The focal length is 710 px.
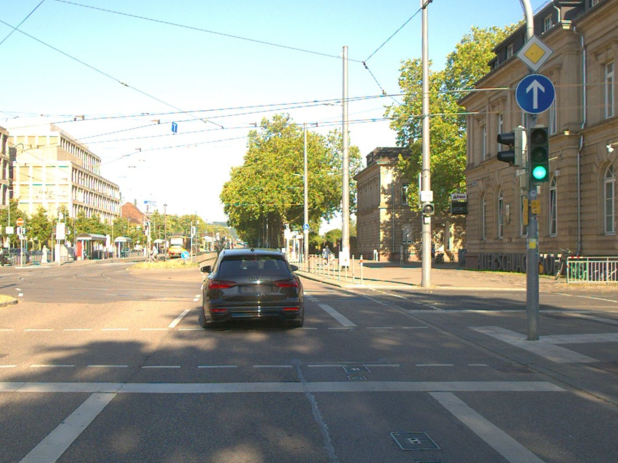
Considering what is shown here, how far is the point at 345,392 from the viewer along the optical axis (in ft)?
24.3

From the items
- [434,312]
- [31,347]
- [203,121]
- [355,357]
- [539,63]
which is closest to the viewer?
[355,357]

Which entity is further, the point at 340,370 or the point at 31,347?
the point at 31,347

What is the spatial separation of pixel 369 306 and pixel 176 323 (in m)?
5.20

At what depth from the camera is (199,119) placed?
21596mm

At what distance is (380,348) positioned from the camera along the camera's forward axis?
10.6m

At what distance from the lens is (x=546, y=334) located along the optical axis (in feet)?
38.7

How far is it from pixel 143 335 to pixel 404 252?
207 ft

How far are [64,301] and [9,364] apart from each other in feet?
34.7

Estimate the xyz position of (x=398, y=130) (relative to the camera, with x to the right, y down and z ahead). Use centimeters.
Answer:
(888, -964, 7162)

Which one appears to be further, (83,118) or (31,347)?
(83,118)

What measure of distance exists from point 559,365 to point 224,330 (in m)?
5.64

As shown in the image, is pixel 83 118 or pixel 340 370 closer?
pixel 340 370

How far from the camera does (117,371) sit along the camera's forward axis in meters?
8.48

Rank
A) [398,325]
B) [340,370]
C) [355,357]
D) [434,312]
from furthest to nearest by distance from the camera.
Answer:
[434,312] → [398,325] → [355,357] → [340,370]

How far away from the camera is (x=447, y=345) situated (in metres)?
10.9

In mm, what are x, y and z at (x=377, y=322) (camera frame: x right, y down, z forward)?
(1319, 1681, 13767)

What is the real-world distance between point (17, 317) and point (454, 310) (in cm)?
959

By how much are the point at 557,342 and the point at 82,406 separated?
7328 mm

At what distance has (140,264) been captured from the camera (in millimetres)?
50623

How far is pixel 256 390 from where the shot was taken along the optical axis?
24.4 feet

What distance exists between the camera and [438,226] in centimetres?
7569

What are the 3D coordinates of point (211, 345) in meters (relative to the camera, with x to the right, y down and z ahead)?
(-1.49, 1.66, 10.78)
